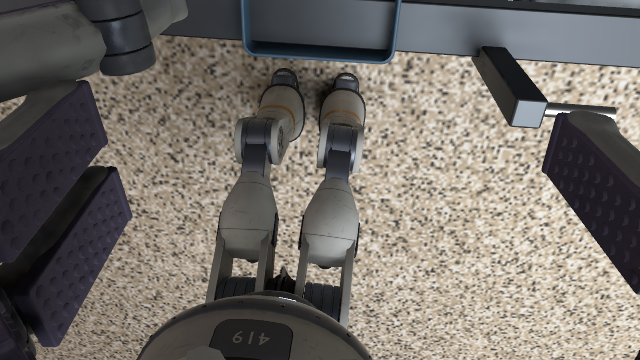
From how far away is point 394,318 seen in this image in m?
1.804

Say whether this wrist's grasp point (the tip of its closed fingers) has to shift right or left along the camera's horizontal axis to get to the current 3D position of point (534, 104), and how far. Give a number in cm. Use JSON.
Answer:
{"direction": "right", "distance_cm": 12.9}

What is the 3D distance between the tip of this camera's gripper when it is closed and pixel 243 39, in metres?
0.268

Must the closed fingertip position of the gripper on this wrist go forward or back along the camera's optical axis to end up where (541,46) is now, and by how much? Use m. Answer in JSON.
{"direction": "forward", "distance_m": 0.244}

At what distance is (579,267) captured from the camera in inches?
63.01

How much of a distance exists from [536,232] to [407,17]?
1.355 meters

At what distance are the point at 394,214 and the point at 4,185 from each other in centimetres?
148.5

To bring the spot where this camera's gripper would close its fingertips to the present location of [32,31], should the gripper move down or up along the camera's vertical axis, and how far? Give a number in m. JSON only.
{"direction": "up", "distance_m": 0.024}

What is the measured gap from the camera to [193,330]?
1.880ft

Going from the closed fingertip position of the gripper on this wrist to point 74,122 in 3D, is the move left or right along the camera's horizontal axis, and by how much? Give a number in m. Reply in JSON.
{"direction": "left", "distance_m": 0.061}

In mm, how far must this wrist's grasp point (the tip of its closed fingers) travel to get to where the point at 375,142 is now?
1284

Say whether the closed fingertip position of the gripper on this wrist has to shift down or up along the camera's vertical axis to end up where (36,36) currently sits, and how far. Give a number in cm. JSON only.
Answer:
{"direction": "up", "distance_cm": 2.3}

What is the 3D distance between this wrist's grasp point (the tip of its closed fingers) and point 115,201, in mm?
62

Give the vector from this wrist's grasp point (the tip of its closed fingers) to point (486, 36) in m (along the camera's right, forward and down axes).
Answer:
(0.129, 0.243, -0.104)

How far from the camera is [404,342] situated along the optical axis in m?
1.874

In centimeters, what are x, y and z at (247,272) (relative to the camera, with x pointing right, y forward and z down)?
(-26.3, 173.2, 33.6)

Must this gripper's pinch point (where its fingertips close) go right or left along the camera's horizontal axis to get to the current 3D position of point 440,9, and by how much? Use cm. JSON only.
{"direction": "right", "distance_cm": 9.0}

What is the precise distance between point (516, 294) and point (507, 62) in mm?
1534

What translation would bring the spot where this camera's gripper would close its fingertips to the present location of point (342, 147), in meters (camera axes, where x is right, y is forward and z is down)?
(0.041, 0.798, -0.054)

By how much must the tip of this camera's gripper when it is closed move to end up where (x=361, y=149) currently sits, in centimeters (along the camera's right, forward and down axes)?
(7.8, 79.6, -5.0)
